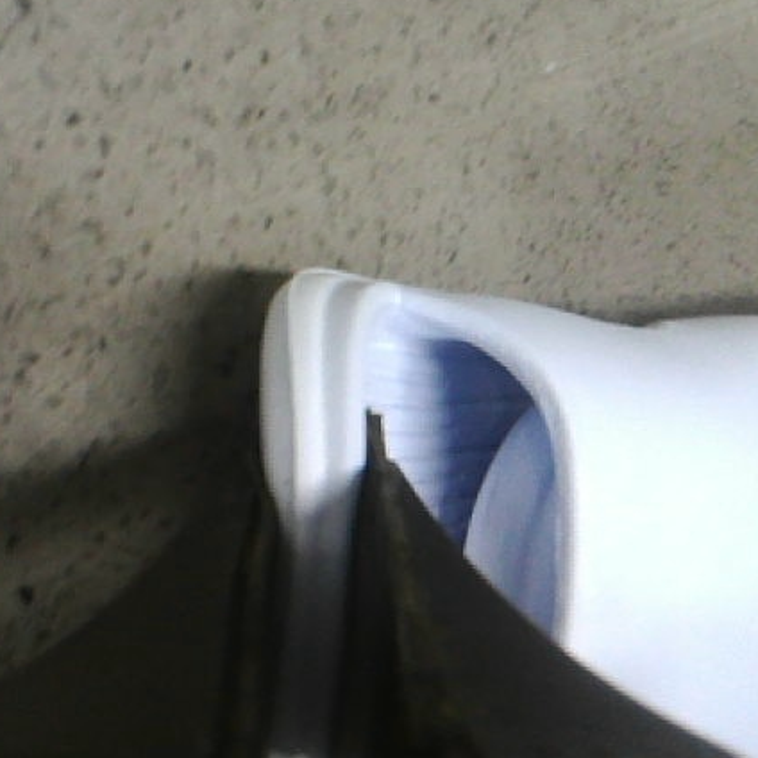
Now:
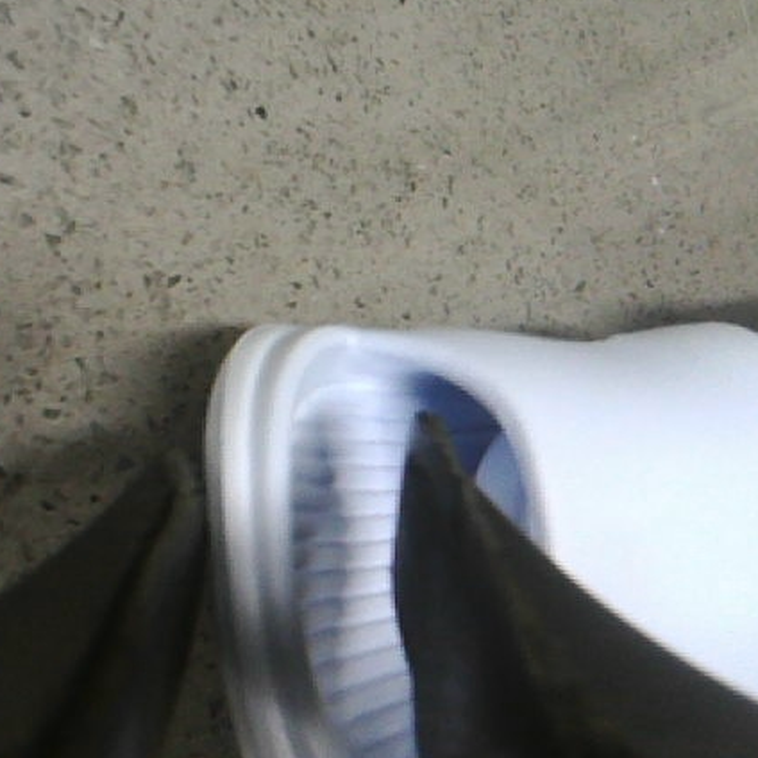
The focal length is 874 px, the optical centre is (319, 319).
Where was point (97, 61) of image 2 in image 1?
out of view
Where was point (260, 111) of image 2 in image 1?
out of view
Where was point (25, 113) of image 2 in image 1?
out of view
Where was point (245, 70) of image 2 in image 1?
out of view
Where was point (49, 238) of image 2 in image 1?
out of view
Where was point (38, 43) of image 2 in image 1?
out of view
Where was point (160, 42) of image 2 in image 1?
out of view
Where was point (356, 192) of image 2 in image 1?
out of view
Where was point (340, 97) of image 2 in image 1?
out of view
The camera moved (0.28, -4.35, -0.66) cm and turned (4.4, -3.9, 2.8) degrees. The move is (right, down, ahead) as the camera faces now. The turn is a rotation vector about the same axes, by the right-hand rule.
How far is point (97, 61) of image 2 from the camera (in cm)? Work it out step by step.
Match in image 1: out of view, so can't triangulate
Estimated depth: about 16.9 cm
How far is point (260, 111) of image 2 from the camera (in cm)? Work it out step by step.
Match in image 1: out of view, so can't triangulate
Estimated depth: about 19.1 cm
